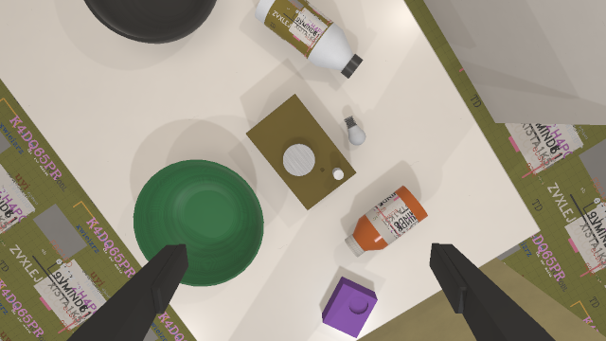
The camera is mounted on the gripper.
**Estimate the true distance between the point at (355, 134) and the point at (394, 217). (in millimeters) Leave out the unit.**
120

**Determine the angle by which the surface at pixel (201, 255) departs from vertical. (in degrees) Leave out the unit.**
46

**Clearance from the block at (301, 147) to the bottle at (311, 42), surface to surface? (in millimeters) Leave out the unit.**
45

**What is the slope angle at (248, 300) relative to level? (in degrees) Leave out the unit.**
0

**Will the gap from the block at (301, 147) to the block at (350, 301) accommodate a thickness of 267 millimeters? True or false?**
False.

